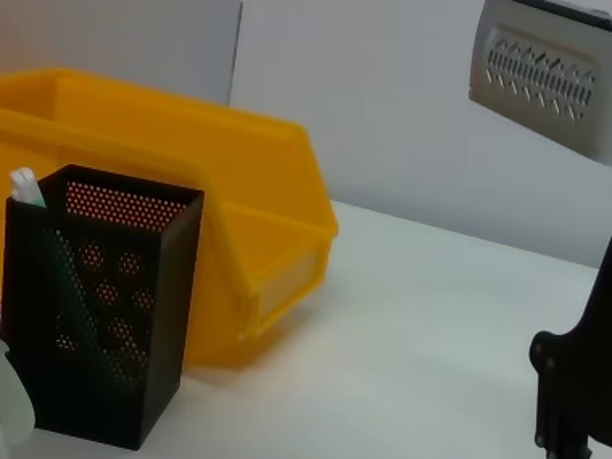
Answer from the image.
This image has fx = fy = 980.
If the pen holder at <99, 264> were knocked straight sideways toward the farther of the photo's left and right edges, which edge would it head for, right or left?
right
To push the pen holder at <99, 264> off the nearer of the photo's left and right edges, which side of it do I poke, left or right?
right
